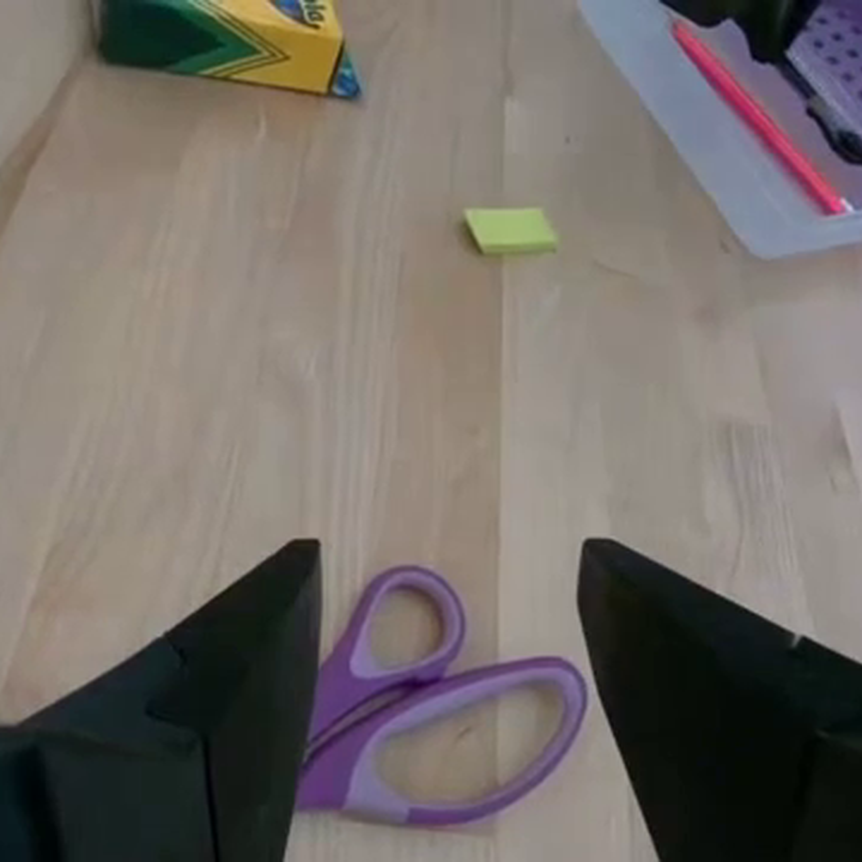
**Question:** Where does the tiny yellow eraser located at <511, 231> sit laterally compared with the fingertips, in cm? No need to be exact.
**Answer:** 5 cm to the right

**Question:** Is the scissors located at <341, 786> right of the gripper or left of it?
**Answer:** Left

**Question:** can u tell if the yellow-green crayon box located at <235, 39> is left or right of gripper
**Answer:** Left

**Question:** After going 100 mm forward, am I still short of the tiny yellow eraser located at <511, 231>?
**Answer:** Yes

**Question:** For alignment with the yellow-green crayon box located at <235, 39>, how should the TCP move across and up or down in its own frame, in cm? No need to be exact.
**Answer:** 7 cm to the left / 10 cm up

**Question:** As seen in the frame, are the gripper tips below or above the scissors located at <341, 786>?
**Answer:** Above

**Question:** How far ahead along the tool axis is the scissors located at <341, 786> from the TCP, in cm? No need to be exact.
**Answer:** 7 cm

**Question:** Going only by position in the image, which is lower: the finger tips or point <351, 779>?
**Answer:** Point <351, 779>

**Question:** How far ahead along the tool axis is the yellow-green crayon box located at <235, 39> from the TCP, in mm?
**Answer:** 256 mm

